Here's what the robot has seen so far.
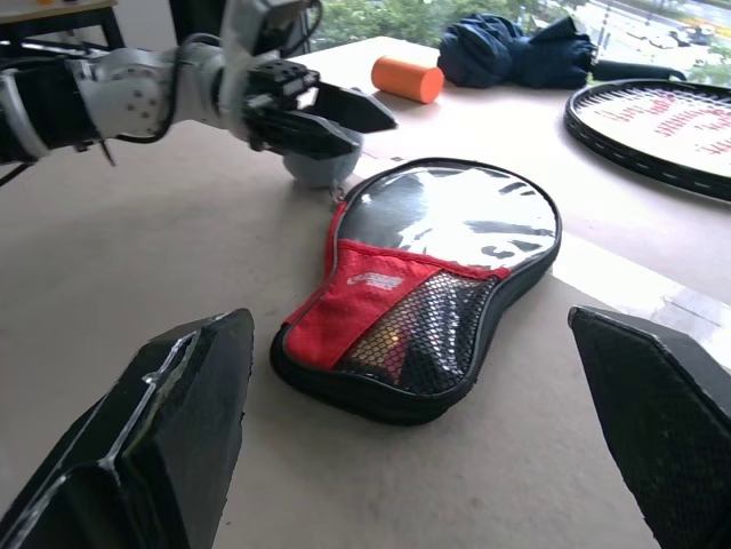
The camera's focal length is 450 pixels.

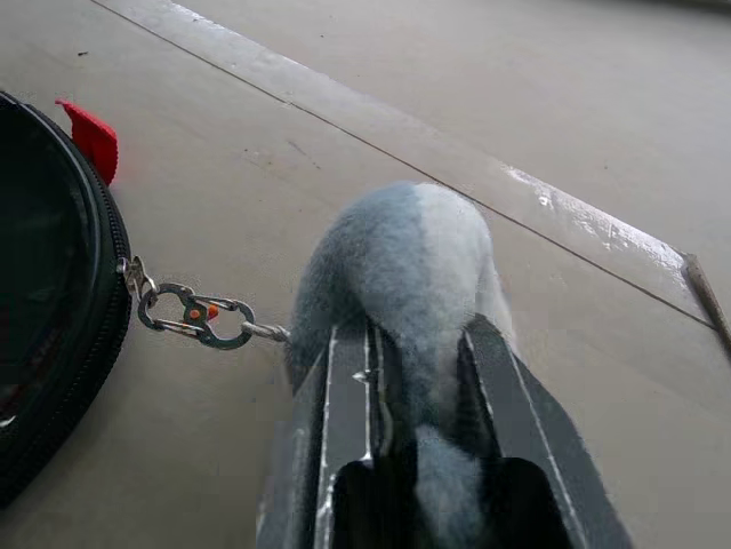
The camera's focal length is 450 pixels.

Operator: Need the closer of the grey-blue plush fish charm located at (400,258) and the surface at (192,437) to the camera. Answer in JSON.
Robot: {"answer": "grey-blue plush fish charm located at (400,258)"}
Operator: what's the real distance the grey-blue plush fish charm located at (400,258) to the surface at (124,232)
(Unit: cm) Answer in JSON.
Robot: {"answer_cm": 9.2}
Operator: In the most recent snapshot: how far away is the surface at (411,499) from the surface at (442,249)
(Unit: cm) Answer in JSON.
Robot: {"answer_cm": 4.0}
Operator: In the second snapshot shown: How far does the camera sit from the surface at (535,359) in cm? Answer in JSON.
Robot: {"answer_cm": 13.3}
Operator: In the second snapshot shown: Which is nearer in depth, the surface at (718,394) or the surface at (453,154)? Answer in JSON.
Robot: {"answer": "surface at (718,394)"}
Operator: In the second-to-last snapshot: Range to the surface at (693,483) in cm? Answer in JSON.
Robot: {"answer_cm": 6.5}
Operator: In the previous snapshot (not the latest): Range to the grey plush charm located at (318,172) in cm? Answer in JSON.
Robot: {"answer_cm": 40.8}
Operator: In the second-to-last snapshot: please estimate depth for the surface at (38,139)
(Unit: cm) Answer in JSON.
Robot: {"answer_cm": 33.1}
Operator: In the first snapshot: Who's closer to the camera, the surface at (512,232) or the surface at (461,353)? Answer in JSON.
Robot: {"answer": "surface at (461,353)"}
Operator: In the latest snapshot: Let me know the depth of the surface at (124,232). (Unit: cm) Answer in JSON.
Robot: {"answer_cm": 13.0}
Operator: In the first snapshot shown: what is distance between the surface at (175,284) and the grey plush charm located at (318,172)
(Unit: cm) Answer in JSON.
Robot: {"answer_cm": 16.1}
